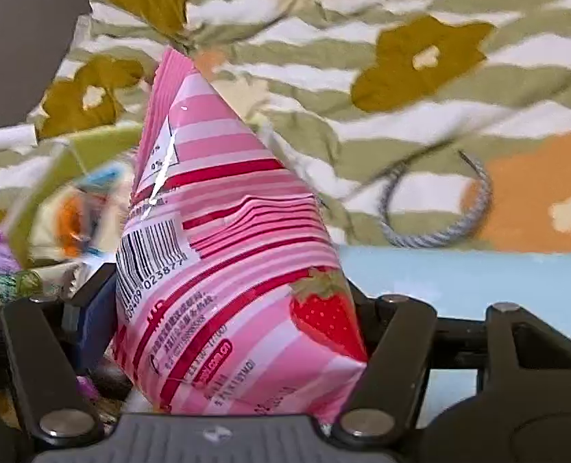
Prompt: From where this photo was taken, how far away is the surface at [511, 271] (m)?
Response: 0.333 m

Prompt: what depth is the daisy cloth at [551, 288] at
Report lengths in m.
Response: 0.310 m

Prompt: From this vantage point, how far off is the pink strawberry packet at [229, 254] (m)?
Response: 0.111 m

